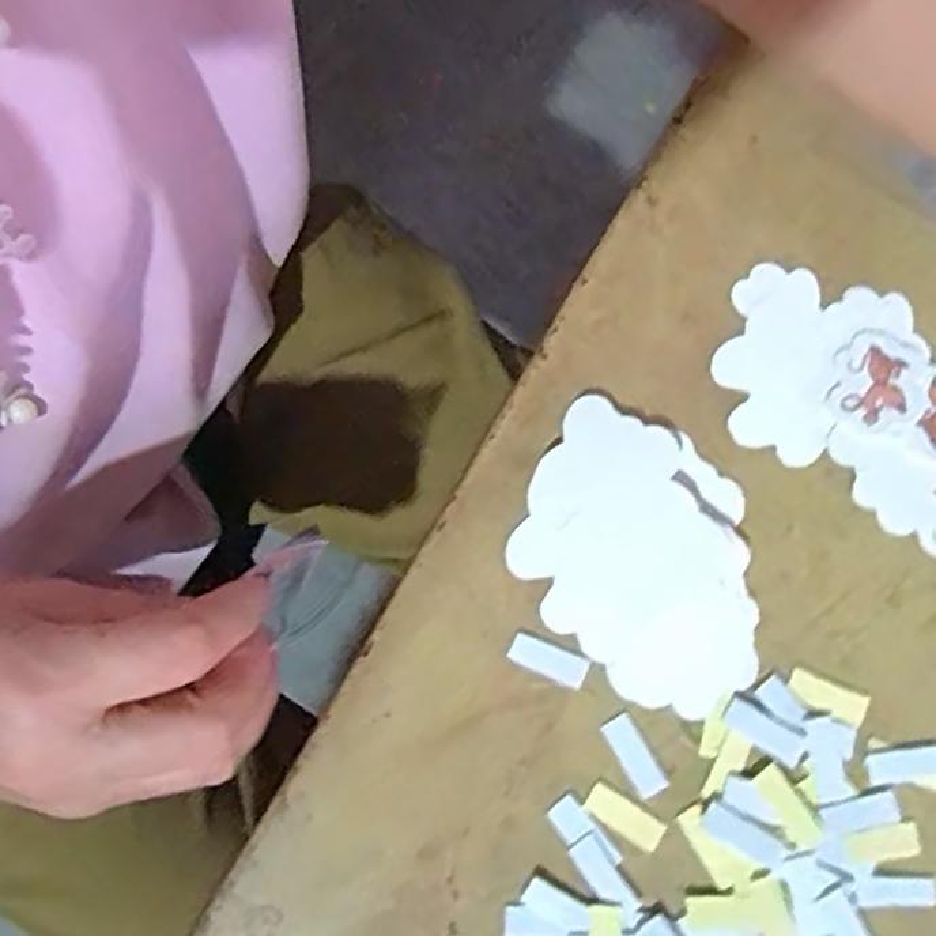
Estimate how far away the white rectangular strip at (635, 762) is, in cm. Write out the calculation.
Opposite edges: (612, 718), (657, 795)
Real size ~ 3.1 cm
Apparent size = sqrt((657 - 612)**2 + (795 - 718)**2) = 89 px
Focal length ~ 850 px
Distance = focal length * real size / apparent size = 850 * 3.1 / 89 = 29.6 cm
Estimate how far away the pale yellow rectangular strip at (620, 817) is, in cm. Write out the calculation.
Opposite edges: (587, 795), (660, 843)
Real size ~ 3.0 cm
Apparent size = sqrt((660 - 587)**2 + (843 - 795)**2) = 87 px
Distance = focal length * real size / apparent size = 850 * 3.0 / 87 = 29.3 cm
